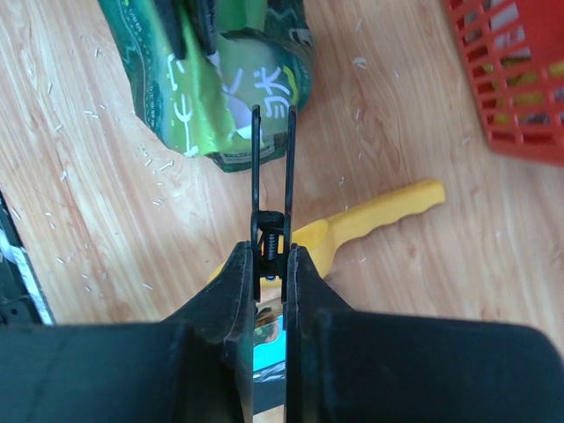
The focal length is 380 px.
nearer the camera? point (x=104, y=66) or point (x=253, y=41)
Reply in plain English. Point (x=253, y=41), by the look of it.
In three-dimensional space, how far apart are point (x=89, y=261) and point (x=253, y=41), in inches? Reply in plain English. Straight line: 11.1 inches.
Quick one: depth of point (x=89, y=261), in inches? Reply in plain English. 14.8 inches.
